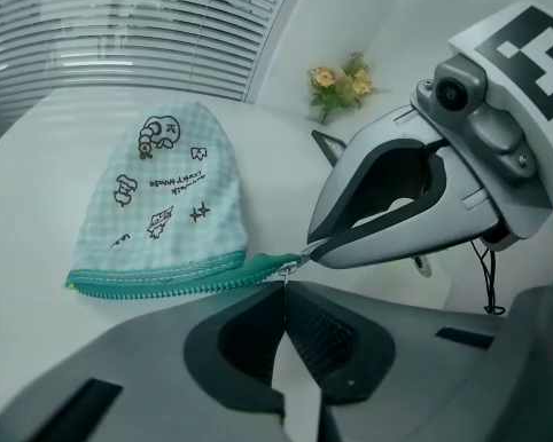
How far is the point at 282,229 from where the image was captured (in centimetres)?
20.9

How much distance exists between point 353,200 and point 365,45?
594 millimetres

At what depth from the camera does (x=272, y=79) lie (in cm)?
37.5

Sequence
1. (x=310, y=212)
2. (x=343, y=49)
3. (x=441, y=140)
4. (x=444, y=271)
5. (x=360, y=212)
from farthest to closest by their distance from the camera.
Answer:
(x=343, y=49) > (x=444, y=271) > (x=310, y=212) > (x=360, y=212) > (x=441, y=140)

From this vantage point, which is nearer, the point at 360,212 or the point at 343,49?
the point at 360,212

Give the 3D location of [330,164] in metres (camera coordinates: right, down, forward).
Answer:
(0.122, -0.126, 0.360)

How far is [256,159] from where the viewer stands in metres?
0.272

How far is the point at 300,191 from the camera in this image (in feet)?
0.863

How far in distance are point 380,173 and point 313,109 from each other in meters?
0.525

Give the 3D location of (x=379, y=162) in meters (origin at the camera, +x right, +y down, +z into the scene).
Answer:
(0.060, -0.033, 0.087)

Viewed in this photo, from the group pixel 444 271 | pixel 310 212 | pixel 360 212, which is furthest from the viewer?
pixel 444 271

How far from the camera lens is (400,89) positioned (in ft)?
1.015

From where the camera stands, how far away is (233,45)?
0.974 feet

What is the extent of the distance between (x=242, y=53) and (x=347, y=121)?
378 millimetres

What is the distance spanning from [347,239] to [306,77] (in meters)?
0.518

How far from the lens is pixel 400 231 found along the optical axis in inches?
2.89

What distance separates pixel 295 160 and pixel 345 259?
0.261 meters

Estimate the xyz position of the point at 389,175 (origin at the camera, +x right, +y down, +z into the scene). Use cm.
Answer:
(7.4, -2.8, 9.7)

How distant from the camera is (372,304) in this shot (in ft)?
0.226

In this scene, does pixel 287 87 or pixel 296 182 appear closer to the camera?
pixel 296 182

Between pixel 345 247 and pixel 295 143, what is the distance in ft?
1.084

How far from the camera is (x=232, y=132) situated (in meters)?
0.297

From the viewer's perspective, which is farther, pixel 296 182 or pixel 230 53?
pixel 230 53
